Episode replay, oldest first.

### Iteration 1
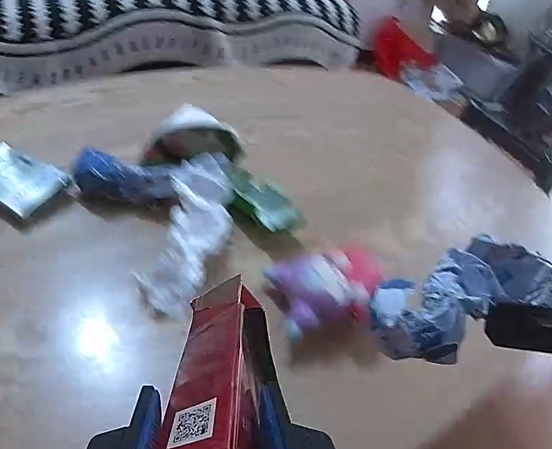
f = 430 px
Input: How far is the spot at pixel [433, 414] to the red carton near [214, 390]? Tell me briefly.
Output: I'd say 20.8 cm.
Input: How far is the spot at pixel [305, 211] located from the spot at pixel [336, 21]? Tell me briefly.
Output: Just about 96.1 cm.
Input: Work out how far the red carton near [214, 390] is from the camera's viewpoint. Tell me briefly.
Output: Around 10.5 cm.
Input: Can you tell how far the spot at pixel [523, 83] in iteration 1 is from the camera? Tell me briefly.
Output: 157.5 cm, roughly.

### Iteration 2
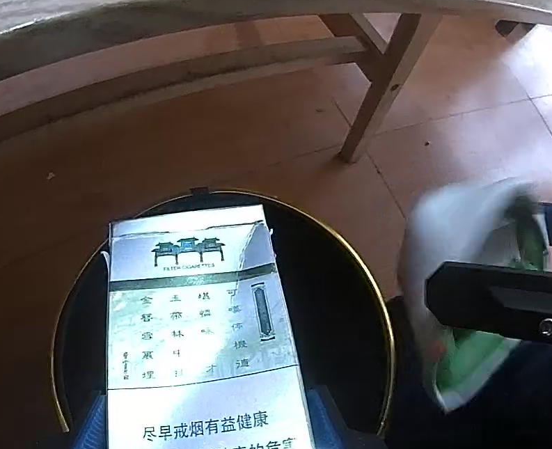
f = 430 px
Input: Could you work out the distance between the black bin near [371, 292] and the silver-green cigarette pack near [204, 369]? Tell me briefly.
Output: Close to 23.2 cm.
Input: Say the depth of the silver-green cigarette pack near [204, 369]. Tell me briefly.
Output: It's about 11.2 cm away.
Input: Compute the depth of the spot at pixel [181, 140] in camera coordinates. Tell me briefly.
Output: 60.7 cm.
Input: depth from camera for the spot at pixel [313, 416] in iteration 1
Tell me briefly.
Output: 23.3 cm, roughly.
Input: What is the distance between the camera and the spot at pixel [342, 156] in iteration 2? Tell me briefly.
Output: It's roughly 70.0 cm from the lens.
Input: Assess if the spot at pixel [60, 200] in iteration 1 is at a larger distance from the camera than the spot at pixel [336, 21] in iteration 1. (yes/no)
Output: no
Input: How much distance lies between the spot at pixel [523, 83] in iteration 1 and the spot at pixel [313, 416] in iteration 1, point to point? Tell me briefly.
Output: 187.8 cm
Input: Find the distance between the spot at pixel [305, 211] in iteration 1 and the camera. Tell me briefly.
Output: About 38.1 cm.
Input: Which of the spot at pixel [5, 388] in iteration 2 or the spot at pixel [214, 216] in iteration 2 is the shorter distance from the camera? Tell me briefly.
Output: The spot at pixel [214, 216] in iteration 2 is in front.
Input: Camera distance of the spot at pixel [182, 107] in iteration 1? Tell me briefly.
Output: Depth: 48.5 cm.
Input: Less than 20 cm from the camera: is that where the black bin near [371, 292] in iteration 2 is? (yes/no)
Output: no
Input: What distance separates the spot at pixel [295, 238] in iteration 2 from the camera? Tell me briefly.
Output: 33.1 cm or so.
